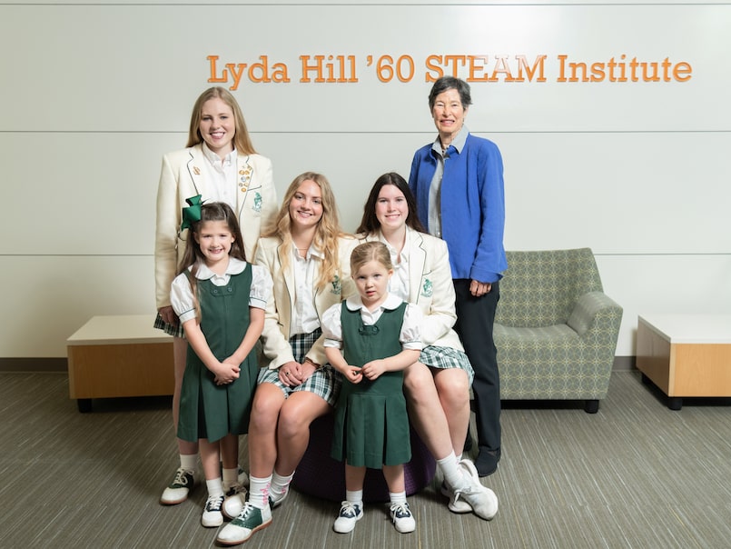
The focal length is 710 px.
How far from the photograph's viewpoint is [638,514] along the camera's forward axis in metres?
2.67

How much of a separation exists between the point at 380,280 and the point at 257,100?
211 centimetres

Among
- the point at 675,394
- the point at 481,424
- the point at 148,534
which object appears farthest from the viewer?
the point at 675,394

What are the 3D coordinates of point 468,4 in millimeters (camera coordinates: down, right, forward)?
(-1574, 600, 4129)

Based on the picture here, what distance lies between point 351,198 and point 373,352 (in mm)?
1939

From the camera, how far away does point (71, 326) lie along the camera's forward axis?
14.8 ft

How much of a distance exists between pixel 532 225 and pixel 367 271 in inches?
84.5

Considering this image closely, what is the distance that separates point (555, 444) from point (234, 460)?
1.54 meters

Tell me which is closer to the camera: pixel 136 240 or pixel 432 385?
pixel 432 385

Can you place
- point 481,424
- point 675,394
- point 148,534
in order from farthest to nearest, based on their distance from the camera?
point 675,394 > point 481,424 > point 148,534

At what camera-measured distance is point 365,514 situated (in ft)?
8.88

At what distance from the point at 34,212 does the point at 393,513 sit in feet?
9.94

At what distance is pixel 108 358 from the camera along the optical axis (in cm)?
381

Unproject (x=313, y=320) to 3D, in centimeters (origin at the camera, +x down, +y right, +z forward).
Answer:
(18, -21, 282)

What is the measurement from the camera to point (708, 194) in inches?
170

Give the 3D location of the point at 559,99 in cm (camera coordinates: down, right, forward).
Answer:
(-105, 116, 423)

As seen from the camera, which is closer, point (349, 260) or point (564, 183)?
point (349, 260)

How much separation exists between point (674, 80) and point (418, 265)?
95.1 inches

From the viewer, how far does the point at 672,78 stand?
420cm

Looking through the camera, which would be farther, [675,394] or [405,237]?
[675,394]

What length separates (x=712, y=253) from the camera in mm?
4384

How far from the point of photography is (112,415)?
12.4 ft

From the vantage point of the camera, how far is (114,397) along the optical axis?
4035 mm
